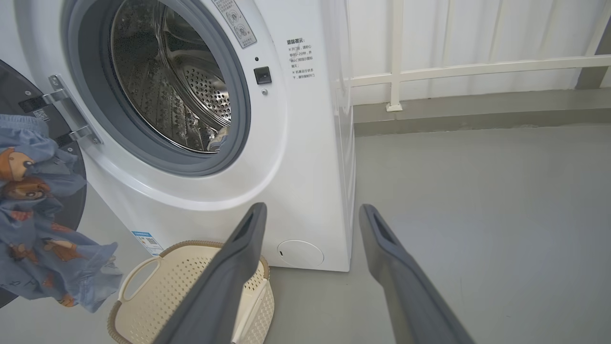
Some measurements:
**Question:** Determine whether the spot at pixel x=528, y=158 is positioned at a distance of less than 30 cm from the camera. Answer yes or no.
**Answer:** No.

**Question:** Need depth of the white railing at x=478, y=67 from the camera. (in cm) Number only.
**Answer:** 92.0

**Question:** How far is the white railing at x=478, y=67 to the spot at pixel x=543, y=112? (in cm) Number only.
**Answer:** 29.5

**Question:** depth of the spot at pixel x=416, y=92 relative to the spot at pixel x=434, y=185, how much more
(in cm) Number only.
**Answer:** 34.9

